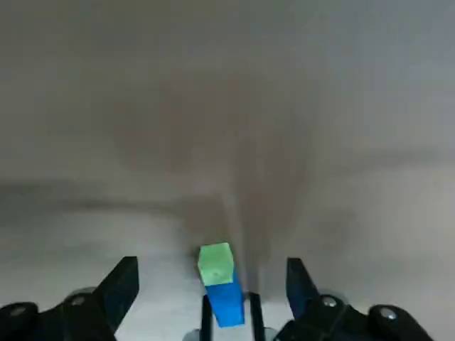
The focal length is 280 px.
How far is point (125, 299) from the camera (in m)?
0.125
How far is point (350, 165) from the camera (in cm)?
16.8
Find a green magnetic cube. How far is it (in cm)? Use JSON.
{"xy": [215, 263], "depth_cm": 17.1}
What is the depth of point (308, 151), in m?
0.166
